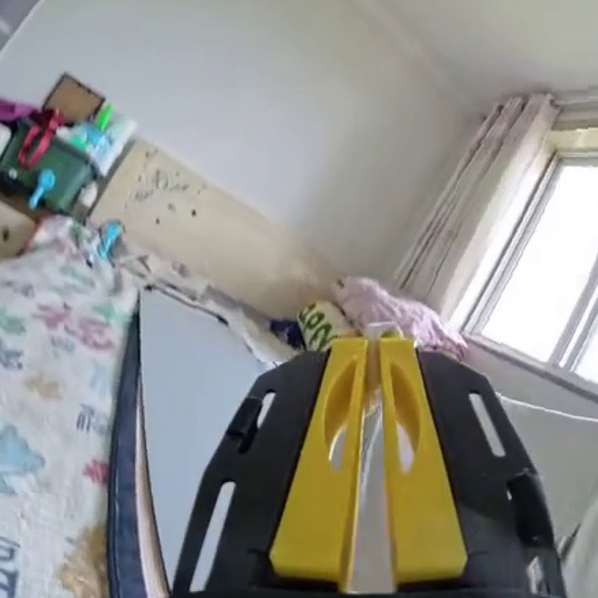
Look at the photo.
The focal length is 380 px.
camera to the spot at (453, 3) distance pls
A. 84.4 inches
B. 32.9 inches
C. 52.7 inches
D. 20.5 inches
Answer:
A.
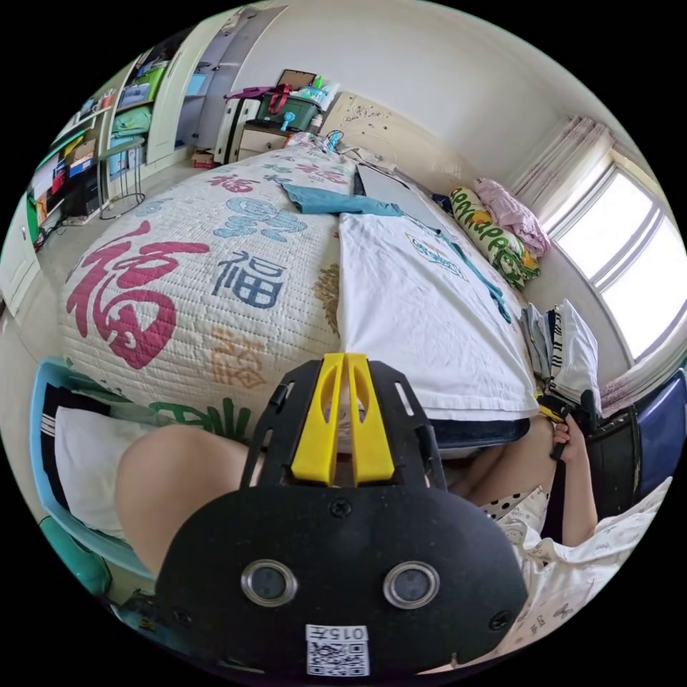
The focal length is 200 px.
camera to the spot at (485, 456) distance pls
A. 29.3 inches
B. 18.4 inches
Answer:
B.
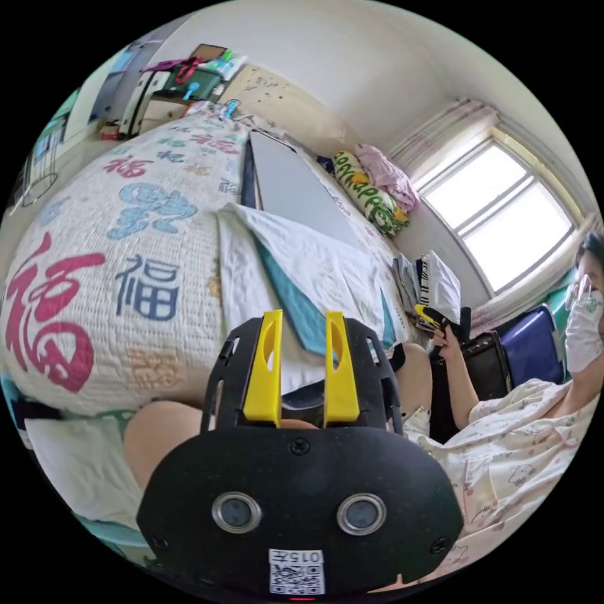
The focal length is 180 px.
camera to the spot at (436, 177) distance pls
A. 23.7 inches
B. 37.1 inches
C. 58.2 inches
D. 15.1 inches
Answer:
C.
